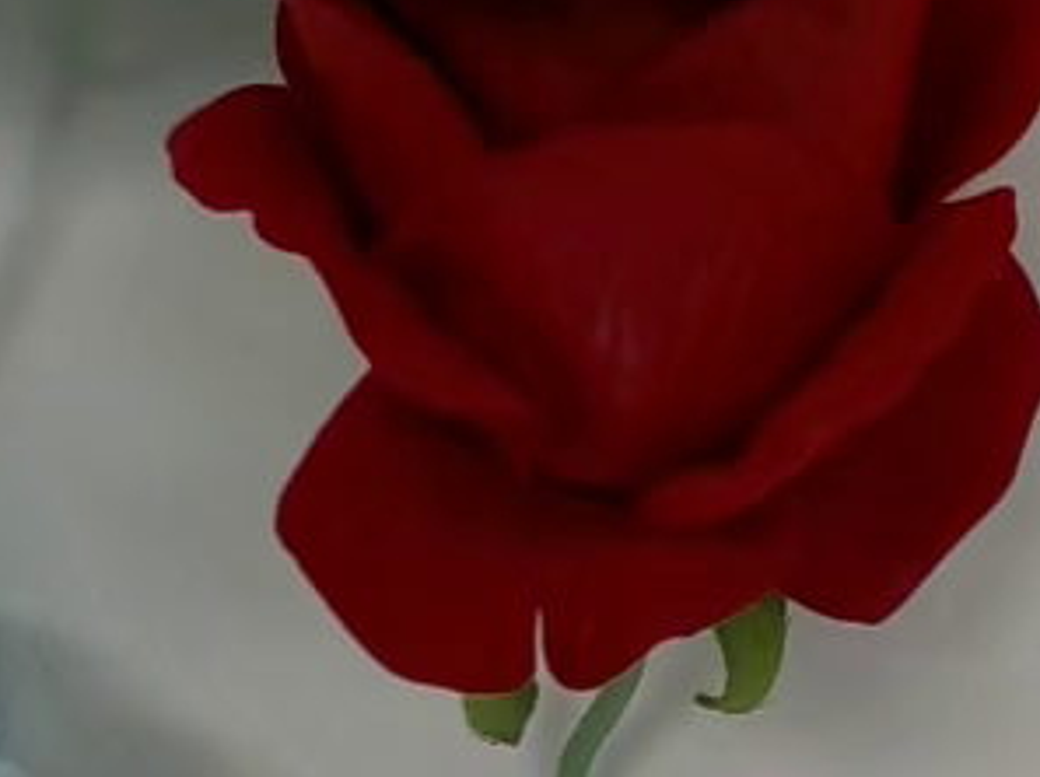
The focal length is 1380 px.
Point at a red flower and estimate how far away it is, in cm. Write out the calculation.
Location: (625, 281)
Edges: (324, 279), (1031, 294)
Apparent size = sqrt((1031 - 324)^2 + (294 - 279)^2) = 707 px
Physical size ≈ 6.4 cm
Distance from the camera = focal length * physical size / apparent size = 1380 * 6.4 / 707 = 12.5 cm
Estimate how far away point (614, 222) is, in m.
0.11
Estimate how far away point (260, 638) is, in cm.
20.1
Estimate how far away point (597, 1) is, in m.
0.12
